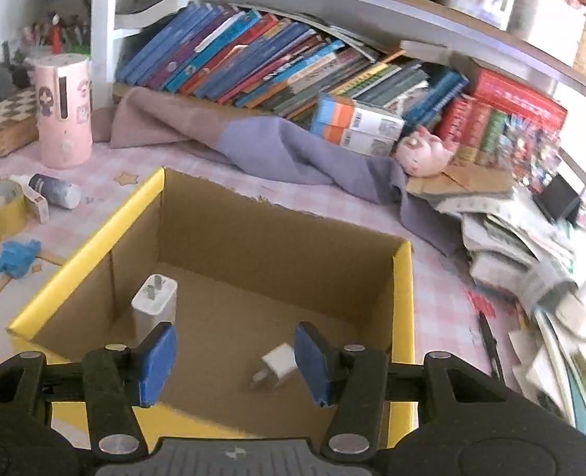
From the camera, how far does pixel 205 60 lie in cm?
66.5

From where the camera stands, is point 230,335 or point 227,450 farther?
point 230,335

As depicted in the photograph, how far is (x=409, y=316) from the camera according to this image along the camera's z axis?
0.268 metres

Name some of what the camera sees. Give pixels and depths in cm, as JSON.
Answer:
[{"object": "charger", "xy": [155, 300], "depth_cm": 30.5}, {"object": "small bottle", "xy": [53, 190], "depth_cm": 41.7}, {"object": "pen", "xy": [489, 344], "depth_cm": 41.9}]

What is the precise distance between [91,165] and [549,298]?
66.4cm

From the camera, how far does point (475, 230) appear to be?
1.656 ft

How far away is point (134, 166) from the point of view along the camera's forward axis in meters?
0.551

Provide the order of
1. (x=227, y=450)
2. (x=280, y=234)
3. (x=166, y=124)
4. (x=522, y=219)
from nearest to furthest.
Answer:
(x=227, y=450) < (x=280, y=234) < (x=522, y=219) < (x=166, y=124)

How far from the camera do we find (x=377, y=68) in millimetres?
621

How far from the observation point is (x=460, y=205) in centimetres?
53.9

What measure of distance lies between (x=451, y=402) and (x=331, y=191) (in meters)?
0.563

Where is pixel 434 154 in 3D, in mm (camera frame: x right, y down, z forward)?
(234, -134, 603)

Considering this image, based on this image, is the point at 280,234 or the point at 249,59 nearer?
the point at 280,234

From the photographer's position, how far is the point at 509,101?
24.56 inches

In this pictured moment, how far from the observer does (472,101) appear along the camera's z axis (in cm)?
63.5

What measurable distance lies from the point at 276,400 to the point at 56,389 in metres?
0.265

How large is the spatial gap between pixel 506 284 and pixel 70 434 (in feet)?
1.727

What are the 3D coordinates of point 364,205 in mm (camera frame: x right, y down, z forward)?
(113, -50, 606)
